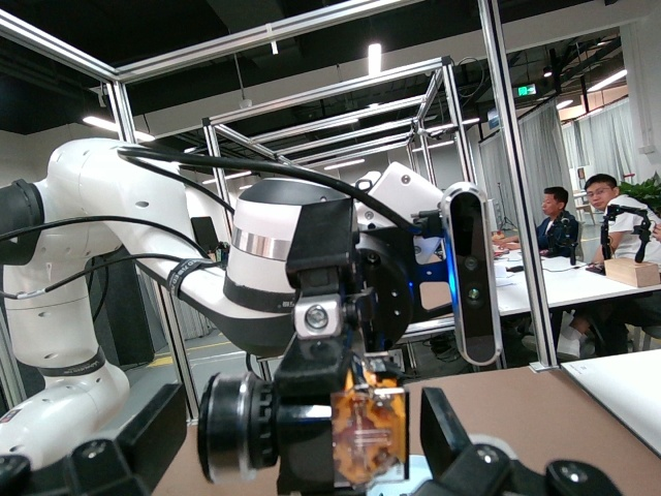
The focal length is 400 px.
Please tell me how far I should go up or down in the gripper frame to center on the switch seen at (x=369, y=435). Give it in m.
0.009 m down
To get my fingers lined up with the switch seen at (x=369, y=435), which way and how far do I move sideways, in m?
0.024 m to the right
